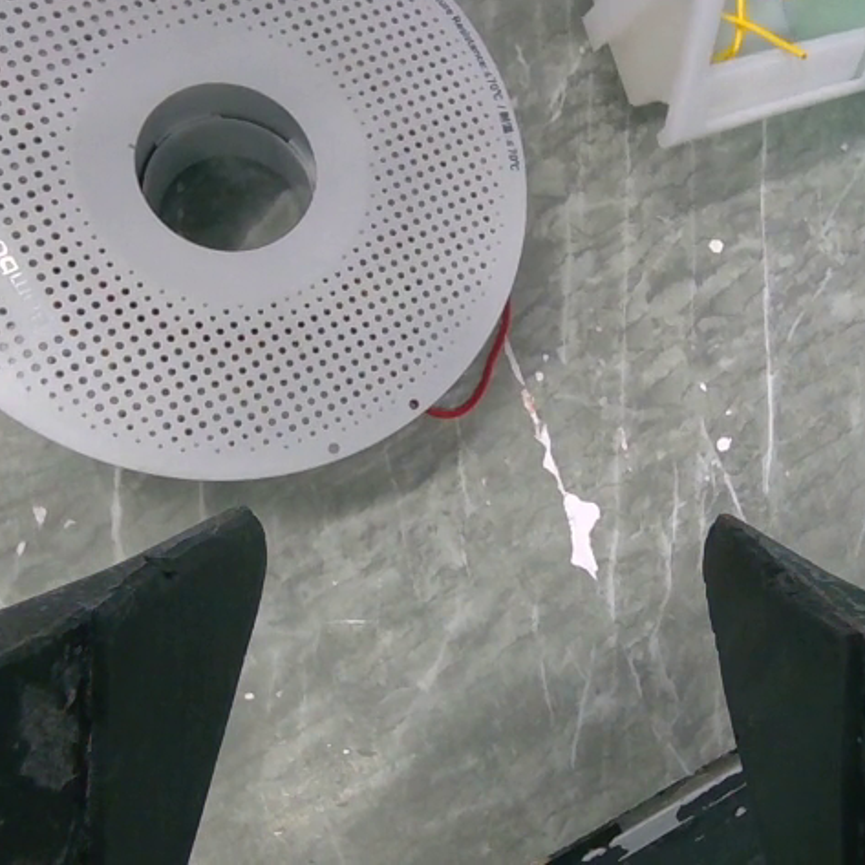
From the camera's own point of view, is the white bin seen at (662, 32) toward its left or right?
right

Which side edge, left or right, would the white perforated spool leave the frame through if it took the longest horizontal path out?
right

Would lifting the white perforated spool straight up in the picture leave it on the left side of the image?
yes

